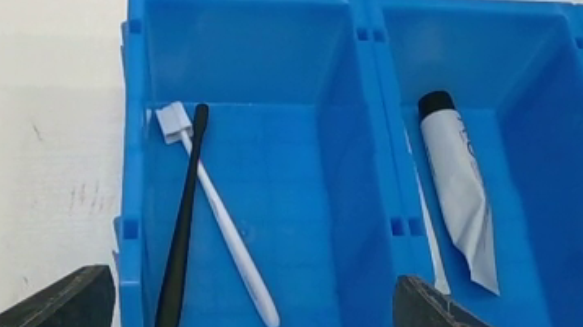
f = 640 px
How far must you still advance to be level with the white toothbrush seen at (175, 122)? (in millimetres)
About 259 millimetres, forward only.
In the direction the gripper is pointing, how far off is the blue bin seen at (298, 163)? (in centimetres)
24.7 centimetres ahead.
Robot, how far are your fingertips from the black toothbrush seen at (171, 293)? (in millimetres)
Around 266 millimetres to the black toothbrush seen at (171, 293).
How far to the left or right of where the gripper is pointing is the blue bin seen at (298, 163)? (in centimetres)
2.1 centimetres right, roughly.
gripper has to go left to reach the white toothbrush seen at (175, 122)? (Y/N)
Y
